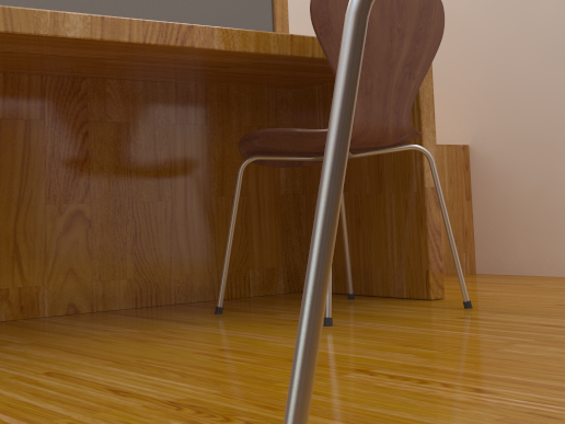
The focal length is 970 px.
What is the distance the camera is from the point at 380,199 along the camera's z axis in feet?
8.10

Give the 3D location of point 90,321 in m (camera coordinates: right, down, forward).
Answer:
(-0.42, 0.24, 2.09)

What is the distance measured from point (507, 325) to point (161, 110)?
3.35ft

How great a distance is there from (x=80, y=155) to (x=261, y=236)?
0.58 metres

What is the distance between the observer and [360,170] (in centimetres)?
252

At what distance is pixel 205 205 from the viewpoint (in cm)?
250

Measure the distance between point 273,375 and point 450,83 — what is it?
82.7 inches

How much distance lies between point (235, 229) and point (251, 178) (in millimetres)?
147

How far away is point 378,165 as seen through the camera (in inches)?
97.3

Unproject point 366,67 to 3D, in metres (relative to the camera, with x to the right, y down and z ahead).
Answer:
(0.17, -0.30, 2.01)

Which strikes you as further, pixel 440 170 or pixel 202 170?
pixel 440 170

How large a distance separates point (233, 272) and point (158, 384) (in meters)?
1.25

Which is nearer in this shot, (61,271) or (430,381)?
(430,381)

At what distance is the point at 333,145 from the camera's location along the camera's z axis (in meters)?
0.49

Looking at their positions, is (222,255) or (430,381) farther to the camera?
(222,255)

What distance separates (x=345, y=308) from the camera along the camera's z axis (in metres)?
2.23

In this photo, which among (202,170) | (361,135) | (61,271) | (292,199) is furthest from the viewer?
(292,199)

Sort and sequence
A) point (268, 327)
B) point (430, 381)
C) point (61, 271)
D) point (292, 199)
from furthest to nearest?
point (292, 199) → point (61, 271) → point (268, 327) → point (430, 381)

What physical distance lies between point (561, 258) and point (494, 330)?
1.28 m

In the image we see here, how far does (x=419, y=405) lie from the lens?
113cm

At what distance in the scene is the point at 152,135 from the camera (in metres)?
2.40

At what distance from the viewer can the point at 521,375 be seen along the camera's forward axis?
1.32m

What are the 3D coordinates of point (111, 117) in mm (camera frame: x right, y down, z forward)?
(-415, -228, 2321)
